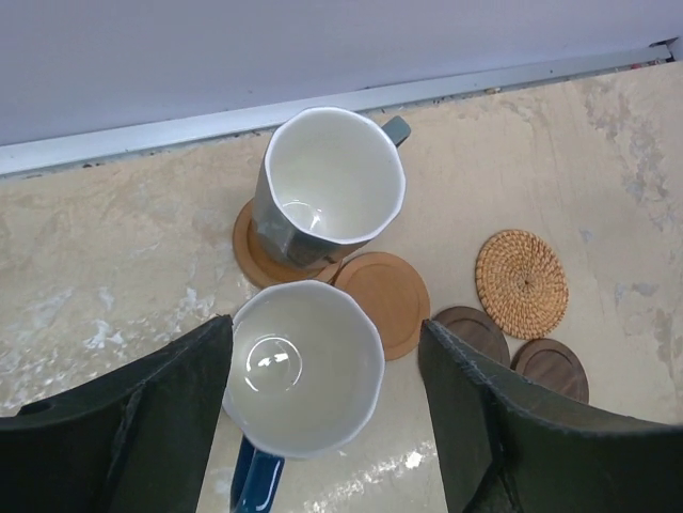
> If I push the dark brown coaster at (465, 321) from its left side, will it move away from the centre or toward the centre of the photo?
away from the centre
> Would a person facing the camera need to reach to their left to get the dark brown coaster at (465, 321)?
yes
